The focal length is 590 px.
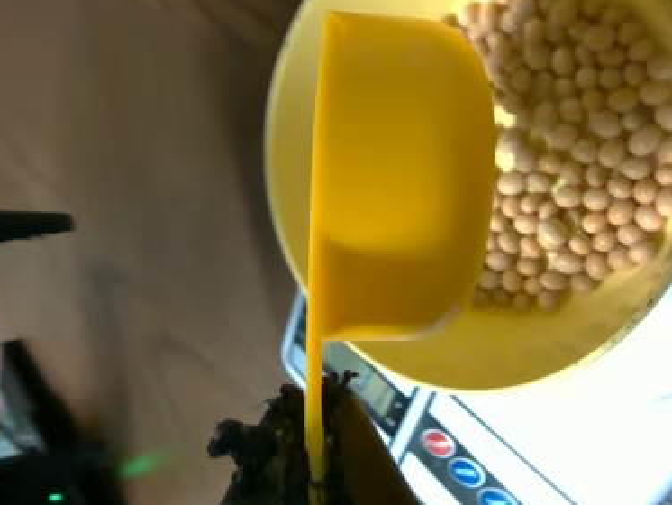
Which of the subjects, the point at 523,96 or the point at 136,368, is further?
the point at 136,368

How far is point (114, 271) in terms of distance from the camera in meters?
0.439

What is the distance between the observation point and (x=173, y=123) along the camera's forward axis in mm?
365

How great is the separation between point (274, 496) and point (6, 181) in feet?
2.070

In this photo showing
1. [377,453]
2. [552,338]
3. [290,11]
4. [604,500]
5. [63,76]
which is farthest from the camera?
[63,76]

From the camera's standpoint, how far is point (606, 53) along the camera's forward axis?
0.148 meters

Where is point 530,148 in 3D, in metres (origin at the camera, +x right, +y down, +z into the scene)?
(0.053, -0.028, 0.162)

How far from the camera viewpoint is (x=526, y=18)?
0.518ft

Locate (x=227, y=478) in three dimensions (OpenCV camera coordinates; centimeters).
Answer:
(-6.7, 14.0, 36.3)

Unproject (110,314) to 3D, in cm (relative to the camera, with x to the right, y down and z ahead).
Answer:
(-17.8, 4.9, 45.1)

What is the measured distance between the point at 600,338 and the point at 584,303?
34 millimetres

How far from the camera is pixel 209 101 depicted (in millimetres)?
335

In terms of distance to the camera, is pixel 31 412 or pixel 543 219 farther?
pixel 31 412

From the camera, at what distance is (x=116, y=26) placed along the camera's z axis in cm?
40.2

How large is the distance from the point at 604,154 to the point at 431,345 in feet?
0.215

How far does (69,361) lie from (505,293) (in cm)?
46.0

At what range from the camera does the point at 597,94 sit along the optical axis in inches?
5.93

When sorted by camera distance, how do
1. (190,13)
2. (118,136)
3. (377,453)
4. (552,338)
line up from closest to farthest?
(377,453)
(552,338)
(190,13)
(118,136)

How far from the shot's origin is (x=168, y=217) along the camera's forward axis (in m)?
0.379

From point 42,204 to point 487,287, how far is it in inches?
18.94

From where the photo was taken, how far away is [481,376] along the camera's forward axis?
14.4 cm

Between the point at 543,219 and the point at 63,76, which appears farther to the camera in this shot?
the point at 63,76

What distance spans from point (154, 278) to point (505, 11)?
305 mm
